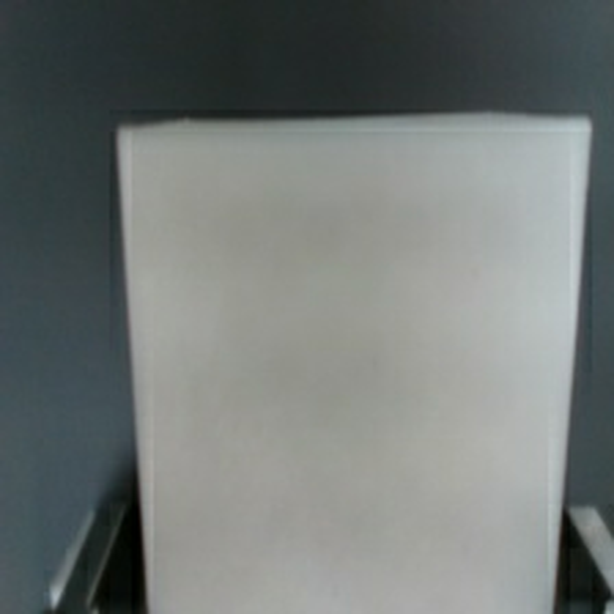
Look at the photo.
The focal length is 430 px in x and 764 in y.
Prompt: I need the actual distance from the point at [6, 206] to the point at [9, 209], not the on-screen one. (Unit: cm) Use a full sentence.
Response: The point at [6, 206] and the point at [9, 209] are 0.1 cm apart.

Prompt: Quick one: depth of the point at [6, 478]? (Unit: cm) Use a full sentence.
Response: Along the camera's viewing axis, the point at [6, 478] is 15.9 cm out.

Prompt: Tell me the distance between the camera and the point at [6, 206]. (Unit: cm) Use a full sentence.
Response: The point at [6, 206] lies at roughly 14.8 cm from the camera.

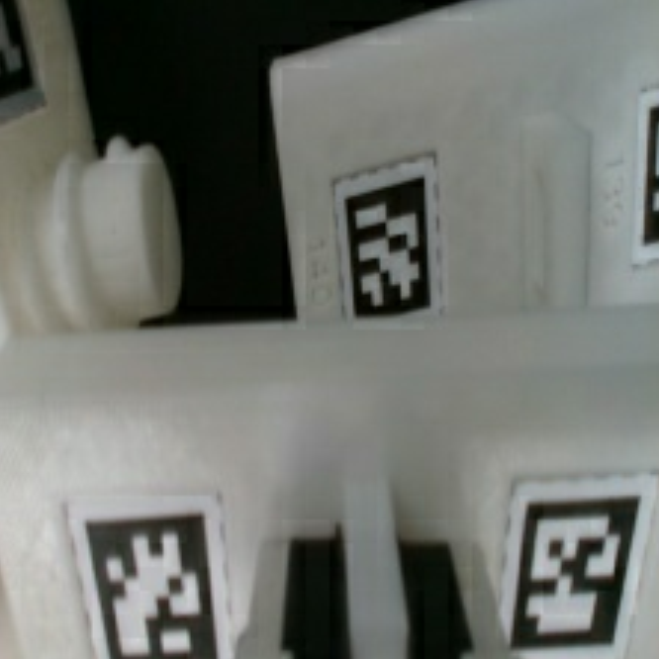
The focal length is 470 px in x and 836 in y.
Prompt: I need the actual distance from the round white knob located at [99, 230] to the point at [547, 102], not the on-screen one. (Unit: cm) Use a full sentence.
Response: The round white knob located at [99, 230] and the point at [547, 102] are 10.0 cm apart.

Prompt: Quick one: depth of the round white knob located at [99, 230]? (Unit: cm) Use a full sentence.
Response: Along the camera's viewing axis, the round white knob located at [99, 230] is 8.8 cm out.

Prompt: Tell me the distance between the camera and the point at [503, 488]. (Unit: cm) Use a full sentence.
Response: The point at [503, 488] lies at roughly 7.3 cm from the camera.

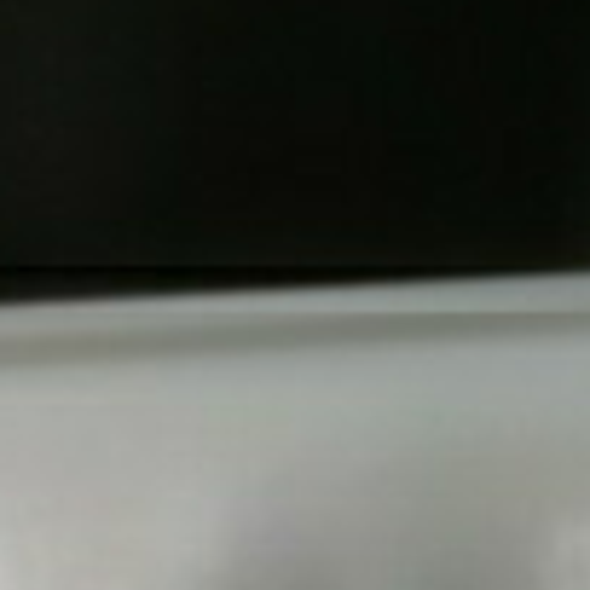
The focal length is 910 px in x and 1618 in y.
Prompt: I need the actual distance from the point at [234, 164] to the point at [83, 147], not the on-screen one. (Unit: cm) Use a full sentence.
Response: The point at [234, 164] and the point at [83, 147] are 2.3 cm apart.

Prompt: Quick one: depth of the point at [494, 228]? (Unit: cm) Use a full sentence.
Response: Along the camera's viewing axis, the point at [494, 228] is 14.6 cm out.

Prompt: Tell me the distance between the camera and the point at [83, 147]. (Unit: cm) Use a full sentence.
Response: The point at [83, 147] lies at roughly 14.1 cm from the camera.

